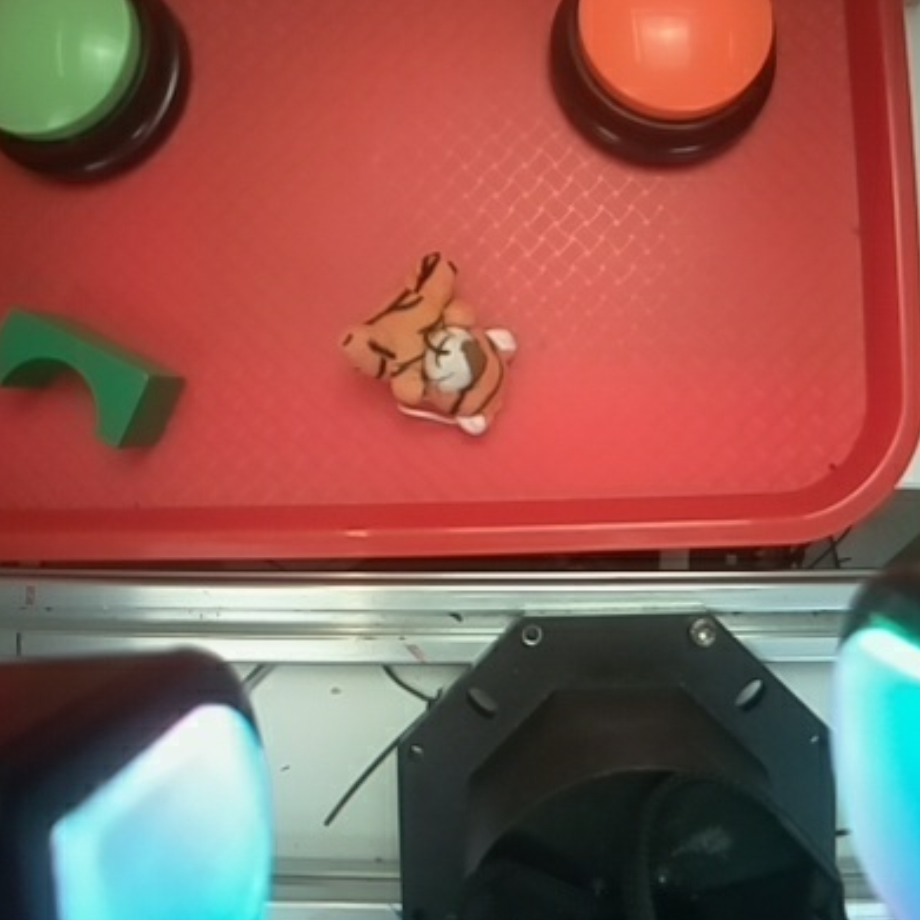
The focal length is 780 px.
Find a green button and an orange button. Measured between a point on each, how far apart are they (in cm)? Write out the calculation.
Green button: pixel (60, 52), depth ≈ 26.0 cm
Orange button: pixel (669, 36), depth ≈ 26.4 cm
Difference across the image ≈ 21.4 cm
Depth difference = 26.4 − 26.0 = 0.4 cm
Straight-line distance = √(difference across the image² + depth difference²) = √(21.4² + 0.4²) = 21.4 cm
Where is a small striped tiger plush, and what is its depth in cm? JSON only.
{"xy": [431, 347], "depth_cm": 26.0}
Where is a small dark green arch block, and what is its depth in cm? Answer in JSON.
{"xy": [83, 375], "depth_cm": 28.7}
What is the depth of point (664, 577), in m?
0.28
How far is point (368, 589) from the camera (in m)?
0.28
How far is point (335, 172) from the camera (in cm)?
29.2
